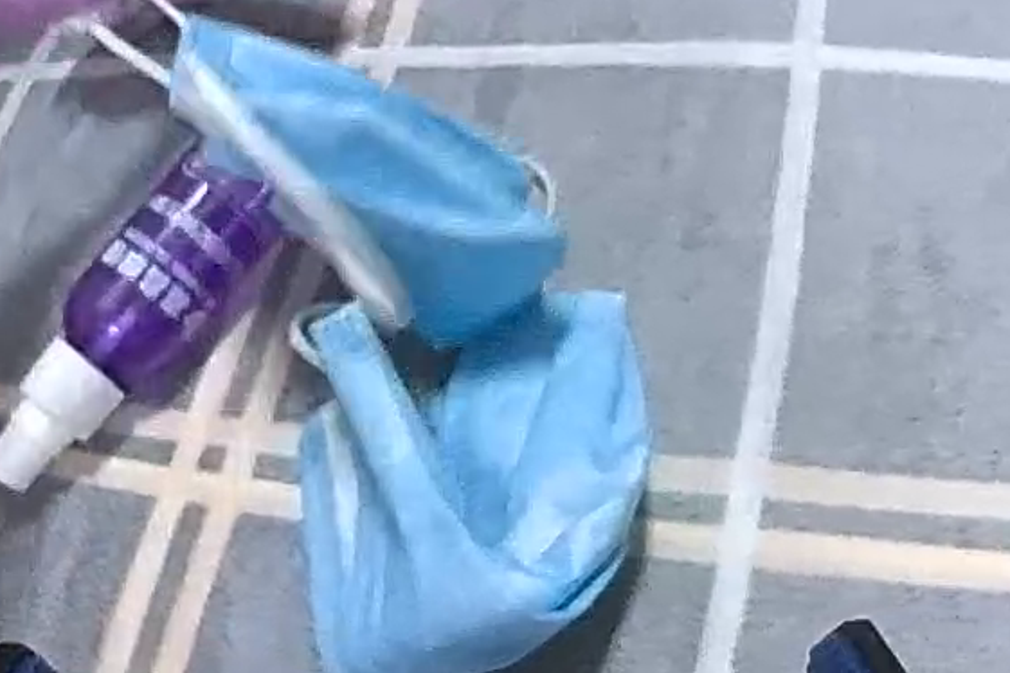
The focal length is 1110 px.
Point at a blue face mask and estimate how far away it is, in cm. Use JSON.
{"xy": [364, 162], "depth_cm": 21.8}
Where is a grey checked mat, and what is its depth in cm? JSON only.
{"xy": [978, 290], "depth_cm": 22.9}
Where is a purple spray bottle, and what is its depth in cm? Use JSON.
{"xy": [171, 274], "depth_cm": 26.0}
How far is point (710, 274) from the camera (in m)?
0.251
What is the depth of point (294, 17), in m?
0.329
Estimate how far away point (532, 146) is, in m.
0.283
